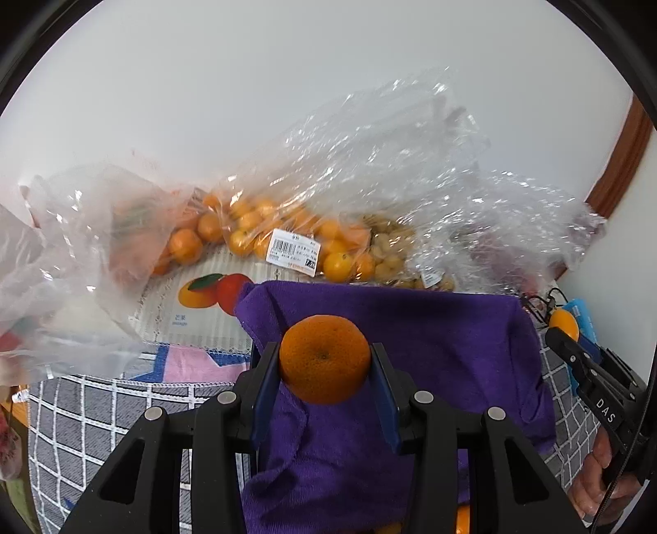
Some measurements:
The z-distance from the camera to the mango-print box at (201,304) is 229 mm.
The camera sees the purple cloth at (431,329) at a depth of 253 mm.
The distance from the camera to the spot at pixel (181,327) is 210 mm.
